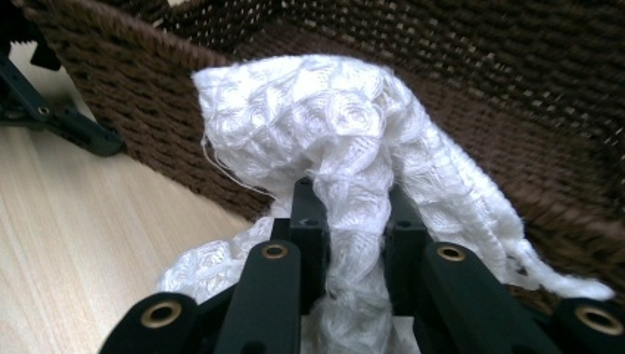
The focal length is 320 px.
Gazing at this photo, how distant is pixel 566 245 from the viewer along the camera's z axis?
102mm

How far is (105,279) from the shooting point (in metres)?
0.185

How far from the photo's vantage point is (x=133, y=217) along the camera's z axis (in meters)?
0.212

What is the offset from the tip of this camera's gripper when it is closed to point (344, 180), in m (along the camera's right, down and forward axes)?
(-0.001, -0.006, -0.032)

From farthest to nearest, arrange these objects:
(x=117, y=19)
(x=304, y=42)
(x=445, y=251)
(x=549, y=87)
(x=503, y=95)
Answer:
(x=304, y=42) > (x=503, y=95) > (x=549, y=87) > (x=117, y=19) > (x=445, y=251)

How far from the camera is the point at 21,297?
174 mm

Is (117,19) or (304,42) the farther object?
(304,42)

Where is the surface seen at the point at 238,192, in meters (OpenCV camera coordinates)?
(-0.045, 0.010, 0.196)

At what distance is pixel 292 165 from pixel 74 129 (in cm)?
19.7

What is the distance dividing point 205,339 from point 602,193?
333 millimetres

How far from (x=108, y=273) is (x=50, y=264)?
0.034 metres

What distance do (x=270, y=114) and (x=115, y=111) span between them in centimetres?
16.8

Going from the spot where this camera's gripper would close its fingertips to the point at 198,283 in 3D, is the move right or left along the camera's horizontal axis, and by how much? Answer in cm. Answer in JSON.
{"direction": "left", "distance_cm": 4.1}

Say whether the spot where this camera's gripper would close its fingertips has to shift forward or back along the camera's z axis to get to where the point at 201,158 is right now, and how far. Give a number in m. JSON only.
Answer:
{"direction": "forward", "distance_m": 0.076}

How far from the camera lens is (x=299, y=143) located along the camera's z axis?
0.086 meters

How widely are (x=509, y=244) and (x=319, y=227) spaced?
56 mm

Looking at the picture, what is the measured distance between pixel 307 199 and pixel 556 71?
1.050 feet

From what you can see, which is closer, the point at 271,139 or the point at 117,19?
the point at 271,139

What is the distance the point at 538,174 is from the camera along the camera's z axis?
10.70 inches

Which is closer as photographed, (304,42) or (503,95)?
(503,95)

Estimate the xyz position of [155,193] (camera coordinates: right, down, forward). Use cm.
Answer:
(-11.0, 1.2, 22.6)

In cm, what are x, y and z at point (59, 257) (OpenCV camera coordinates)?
(-15.1, 4.8, 19.0)

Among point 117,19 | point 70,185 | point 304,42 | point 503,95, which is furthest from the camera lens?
point 304,42

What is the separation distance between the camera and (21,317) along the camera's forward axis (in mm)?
168

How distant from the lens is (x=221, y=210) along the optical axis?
0.224 m

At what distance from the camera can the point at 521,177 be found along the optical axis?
10.52 inches

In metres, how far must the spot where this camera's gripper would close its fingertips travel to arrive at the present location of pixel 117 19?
0.119
